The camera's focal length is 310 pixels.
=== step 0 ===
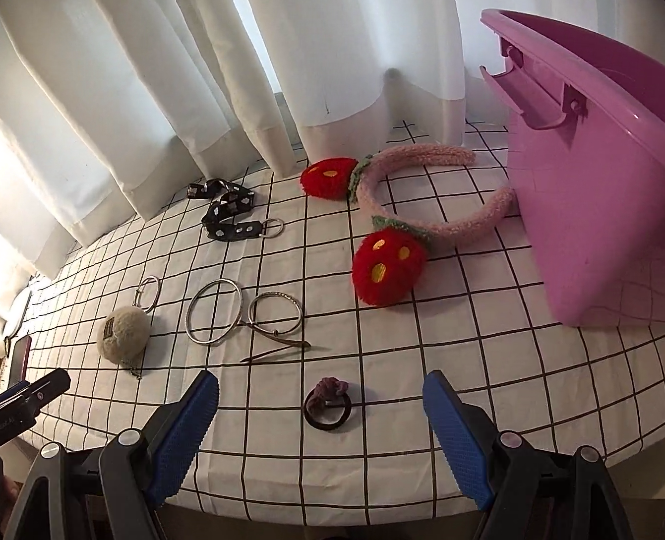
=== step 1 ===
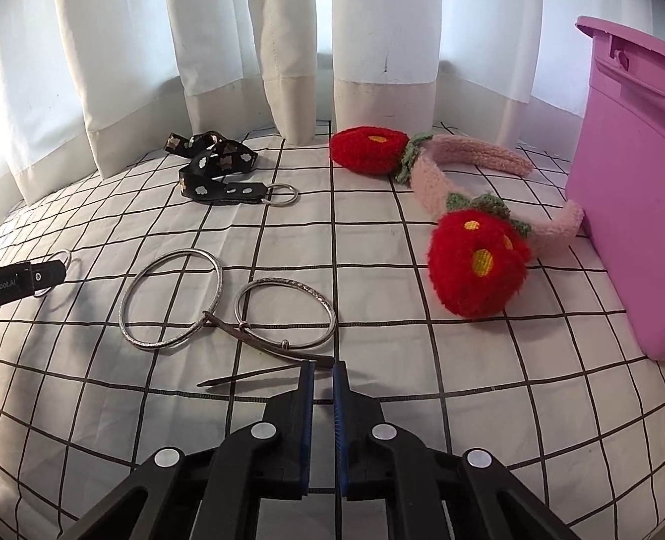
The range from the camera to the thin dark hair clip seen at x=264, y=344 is 13.5 cm.
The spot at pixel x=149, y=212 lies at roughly 22.0 cm from the camera.
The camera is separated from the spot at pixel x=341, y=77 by 22.8 cm.
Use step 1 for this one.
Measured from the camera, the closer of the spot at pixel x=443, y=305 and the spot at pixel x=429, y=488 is the spot at pixel x=429, y=488.
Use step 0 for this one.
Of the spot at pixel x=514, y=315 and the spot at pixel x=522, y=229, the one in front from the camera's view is the spot at pixel x=514, y=315.
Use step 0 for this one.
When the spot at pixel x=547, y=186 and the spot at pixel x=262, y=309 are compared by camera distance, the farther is the spot at pixel x=262, y=309.
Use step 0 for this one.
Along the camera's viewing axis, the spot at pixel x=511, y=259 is 23.5 cm out.
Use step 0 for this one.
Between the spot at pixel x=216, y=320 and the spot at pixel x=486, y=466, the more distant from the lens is the spot at pixel x=216, y=320.
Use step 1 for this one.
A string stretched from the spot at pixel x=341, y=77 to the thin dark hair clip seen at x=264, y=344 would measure 22.6 cm.
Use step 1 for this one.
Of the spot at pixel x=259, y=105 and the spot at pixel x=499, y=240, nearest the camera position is the spot at pixel x=499, y=240.
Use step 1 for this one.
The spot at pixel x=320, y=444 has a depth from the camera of 10.7 cm.
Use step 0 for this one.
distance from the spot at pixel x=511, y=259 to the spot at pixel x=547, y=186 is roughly 8.1 cm
